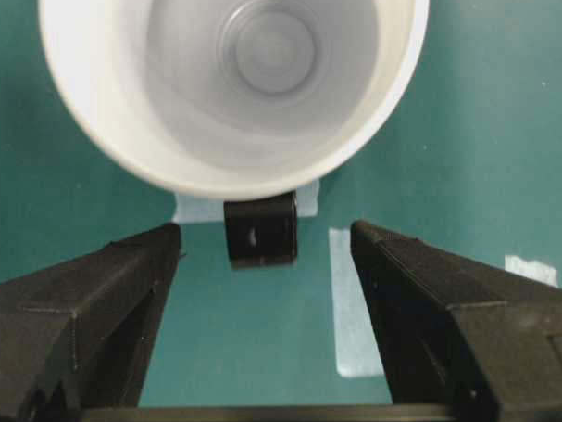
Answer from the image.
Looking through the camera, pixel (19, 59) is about 208 mm away.
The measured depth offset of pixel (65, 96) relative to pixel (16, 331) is 46 mm.
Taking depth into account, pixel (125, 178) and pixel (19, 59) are 58 mm apart.
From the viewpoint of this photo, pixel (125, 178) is 205 mm away.
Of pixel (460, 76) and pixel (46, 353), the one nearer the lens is pixel (46, 353).
